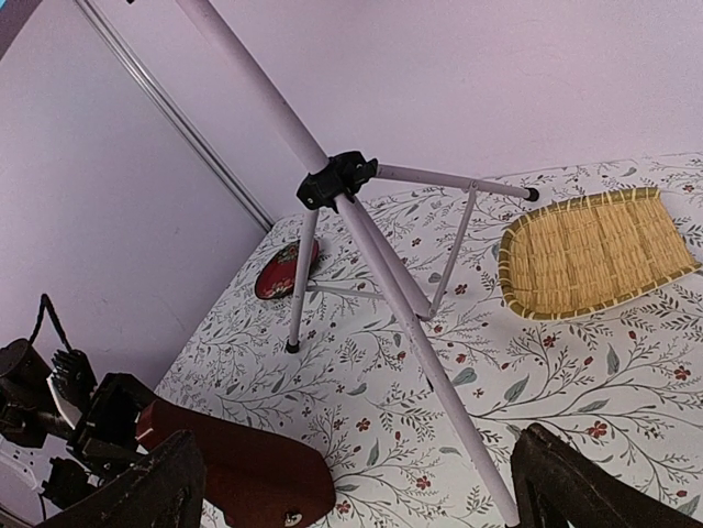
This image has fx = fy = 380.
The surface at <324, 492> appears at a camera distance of three hundred twenty-seven millimetres.
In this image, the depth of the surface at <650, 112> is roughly three hundred fifty-one millimetres.
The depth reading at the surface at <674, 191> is three hundred thirty-four millimetres.
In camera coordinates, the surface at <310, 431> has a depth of four hundred twenty millimetres.
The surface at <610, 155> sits four hundred thirty millimetres from the camera.
